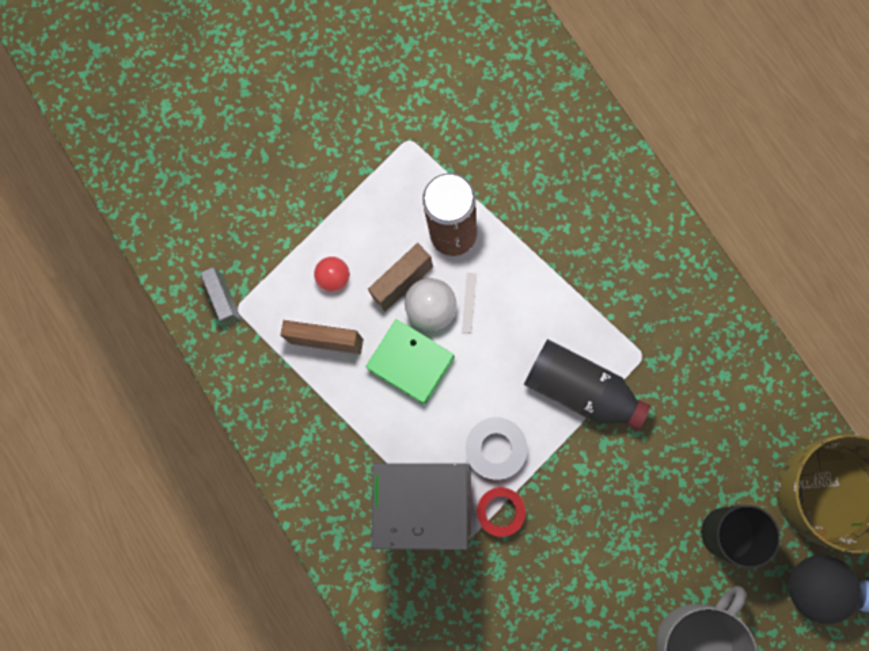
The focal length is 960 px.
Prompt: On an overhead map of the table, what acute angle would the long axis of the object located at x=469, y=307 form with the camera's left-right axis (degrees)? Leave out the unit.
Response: 85

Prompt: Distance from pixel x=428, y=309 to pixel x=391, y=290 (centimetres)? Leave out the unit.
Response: 4.5

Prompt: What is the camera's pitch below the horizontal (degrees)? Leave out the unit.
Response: 79

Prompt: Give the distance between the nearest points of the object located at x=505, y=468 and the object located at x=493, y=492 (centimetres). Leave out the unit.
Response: 0.8

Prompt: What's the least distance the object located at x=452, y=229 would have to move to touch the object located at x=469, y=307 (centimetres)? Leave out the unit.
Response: 2.1

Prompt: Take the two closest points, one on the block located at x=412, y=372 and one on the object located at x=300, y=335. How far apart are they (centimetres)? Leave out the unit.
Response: 1.5

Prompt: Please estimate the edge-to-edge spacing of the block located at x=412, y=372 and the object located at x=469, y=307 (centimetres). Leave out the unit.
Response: 2.7

